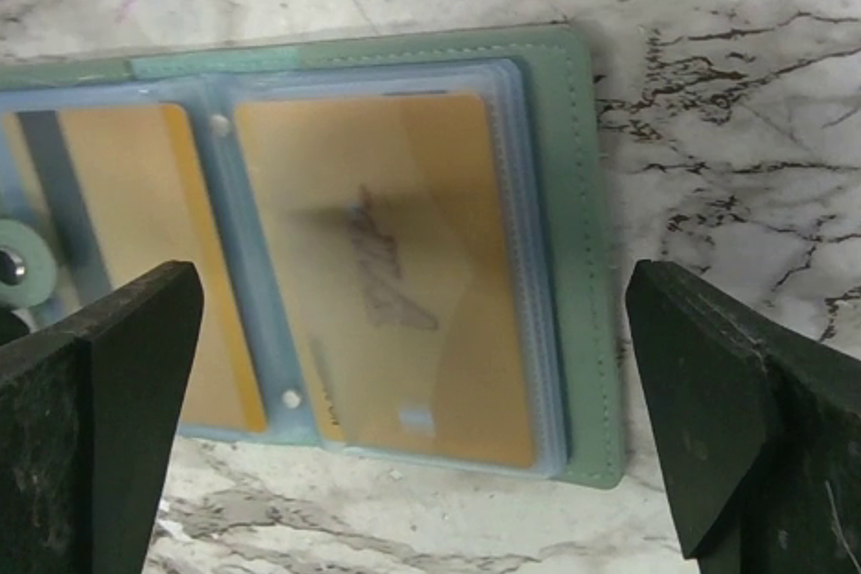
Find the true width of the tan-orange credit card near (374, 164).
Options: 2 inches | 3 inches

2 inches

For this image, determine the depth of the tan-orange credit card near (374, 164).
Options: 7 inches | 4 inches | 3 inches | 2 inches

7 inches

